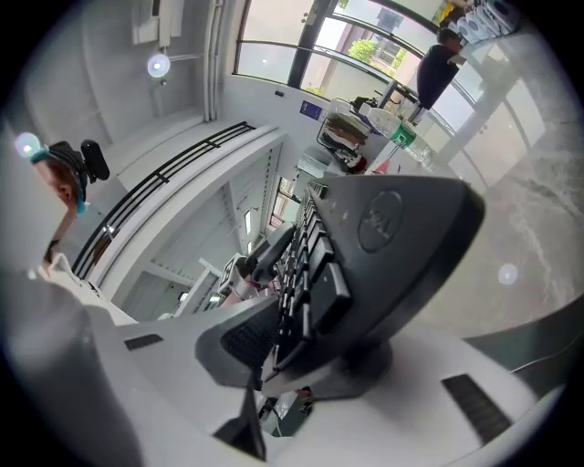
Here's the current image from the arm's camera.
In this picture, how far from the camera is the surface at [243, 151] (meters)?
1.83

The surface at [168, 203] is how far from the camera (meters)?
1.21

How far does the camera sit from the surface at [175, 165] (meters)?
1.55

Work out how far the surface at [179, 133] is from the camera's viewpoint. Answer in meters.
1.73

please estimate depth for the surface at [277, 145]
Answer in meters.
2.53

